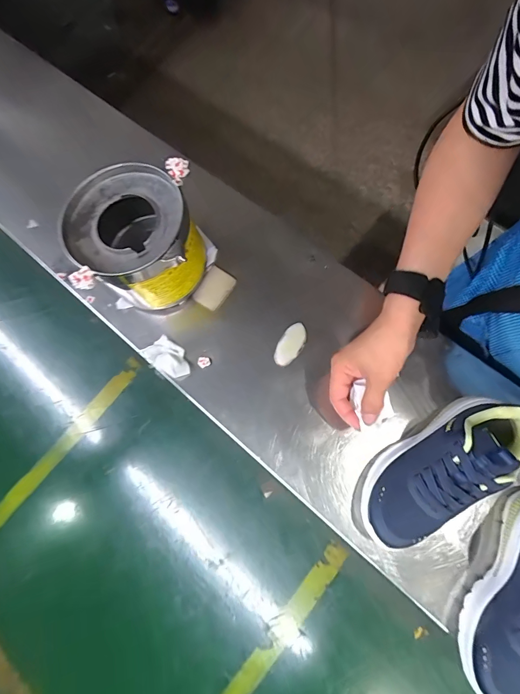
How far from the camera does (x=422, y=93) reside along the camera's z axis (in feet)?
4.512

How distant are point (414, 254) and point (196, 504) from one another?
1.261ft

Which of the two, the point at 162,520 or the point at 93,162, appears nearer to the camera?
the point at 162,520

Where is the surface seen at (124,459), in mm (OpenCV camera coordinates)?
(-179, 149, 455)

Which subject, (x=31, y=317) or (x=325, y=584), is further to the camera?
(x=31, y=317)

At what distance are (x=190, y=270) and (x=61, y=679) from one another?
0.499 m

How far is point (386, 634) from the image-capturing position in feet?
1.276

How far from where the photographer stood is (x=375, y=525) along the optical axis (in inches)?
13.89

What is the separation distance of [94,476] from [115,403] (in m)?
0.097

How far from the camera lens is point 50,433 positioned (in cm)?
47.6

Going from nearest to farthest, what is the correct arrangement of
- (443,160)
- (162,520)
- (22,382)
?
(443,160) → (162,520) → (22,382)

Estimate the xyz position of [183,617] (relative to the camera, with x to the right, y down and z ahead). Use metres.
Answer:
(-0.090, 0.315, 0.402)

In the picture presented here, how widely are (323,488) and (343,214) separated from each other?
1128 millimetres

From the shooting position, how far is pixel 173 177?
1.284 ft

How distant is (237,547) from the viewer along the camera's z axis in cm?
42.0

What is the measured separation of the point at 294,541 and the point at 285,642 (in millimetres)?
103

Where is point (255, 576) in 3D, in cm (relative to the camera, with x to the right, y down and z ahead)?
(-0.5, 27.2, 40.8)

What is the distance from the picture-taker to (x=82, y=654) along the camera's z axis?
402 mm

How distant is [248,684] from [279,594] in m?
0.094

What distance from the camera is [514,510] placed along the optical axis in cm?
35.8

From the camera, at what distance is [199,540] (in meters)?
0.426

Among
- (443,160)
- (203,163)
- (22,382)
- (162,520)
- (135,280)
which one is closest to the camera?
(443,160)
